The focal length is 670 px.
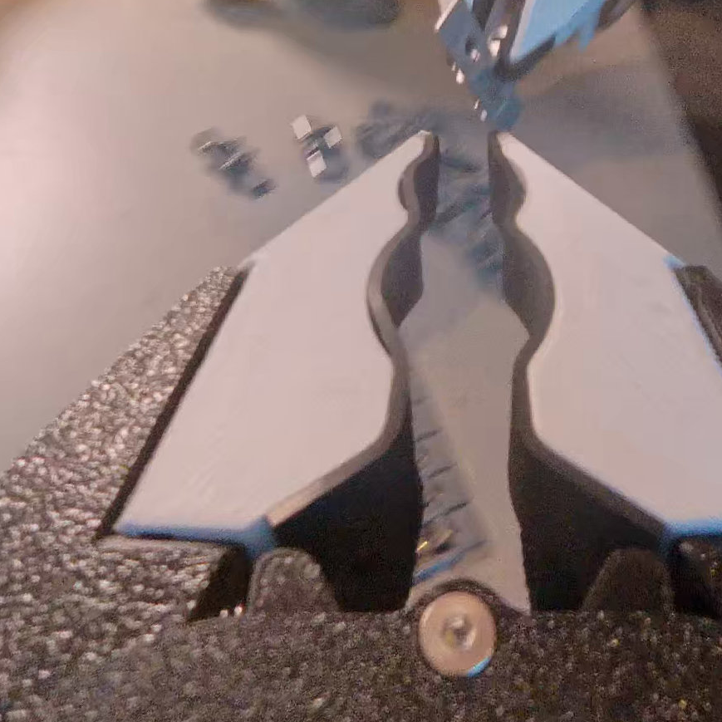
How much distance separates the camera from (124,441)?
0.264ft

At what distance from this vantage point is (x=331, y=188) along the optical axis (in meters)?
0.284

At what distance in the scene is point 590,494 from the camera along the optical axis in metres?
0.069

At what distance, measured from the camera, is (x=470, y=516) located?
0.219 meters

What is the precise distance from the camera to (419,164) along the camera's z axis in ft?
0.390

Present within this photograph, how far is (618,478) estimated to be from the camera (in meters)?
0.069

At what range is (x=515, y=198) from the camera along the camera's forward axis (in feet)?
0.359

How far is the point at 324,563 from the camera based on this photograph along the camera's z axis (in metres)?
0.078

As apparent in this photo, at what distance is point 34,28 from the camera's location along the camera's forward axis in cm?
30.3
